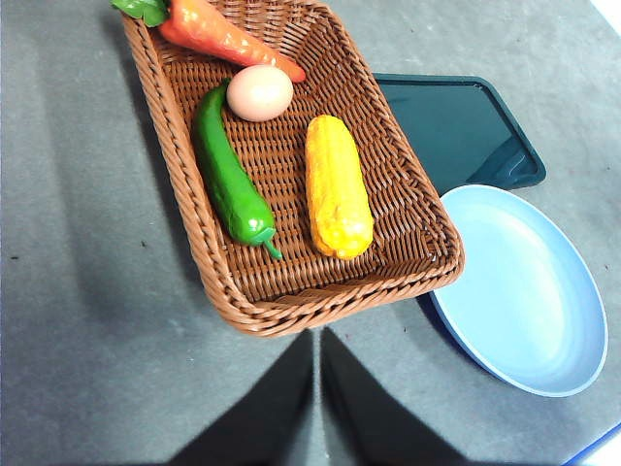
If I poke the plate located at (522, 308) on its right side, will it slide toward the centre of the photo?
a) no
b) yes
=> b
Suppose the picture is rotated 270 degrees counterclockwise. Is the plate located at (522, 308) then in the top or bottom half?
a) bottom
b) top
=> a
